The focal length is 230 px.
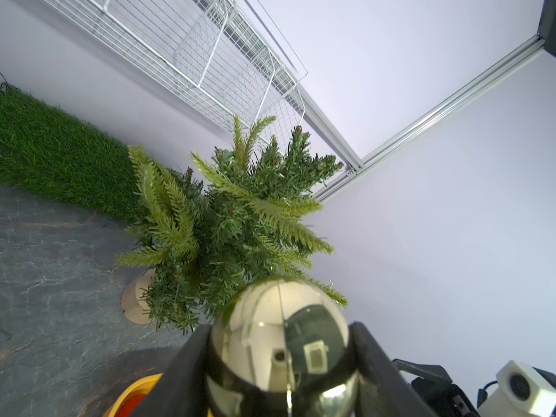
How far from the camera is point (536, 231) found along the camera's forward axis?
56.3cm

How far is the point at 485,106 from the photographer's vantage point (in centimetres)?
69.2

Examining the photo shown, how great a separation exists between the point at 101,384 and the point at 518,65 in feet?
3.74

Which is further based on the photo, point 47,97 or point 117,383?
point 47,97

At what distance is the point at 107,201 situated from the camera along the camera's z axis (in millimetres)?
429

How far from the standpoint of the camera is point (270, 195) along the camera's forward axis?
0.899 ft

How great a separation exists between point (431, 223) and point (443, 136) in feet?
0.88

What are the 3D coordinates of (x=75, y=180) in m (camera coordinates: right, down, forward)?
(-0.347, -0.046, 0.394)

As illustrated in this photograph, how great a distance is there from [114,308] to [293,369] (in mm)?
429

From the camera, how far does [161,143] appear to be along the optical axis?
0.57 m

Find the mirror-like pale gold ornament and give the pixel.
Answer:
(280, 342)

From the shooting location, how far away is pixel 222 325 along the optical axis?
0.08 metres

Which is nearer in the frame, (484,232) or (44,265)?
(44,265)

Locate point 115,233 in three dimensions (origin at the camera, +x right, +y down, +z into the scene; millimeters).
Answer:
(-307, 44, 437)

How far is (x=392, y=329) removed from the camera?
0.67m

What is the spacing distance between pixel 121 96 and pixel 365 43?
1.714ft

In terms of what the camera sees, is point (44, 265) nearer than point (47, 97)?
Yes

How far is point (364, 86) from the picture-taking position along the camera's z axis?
0.60 metres
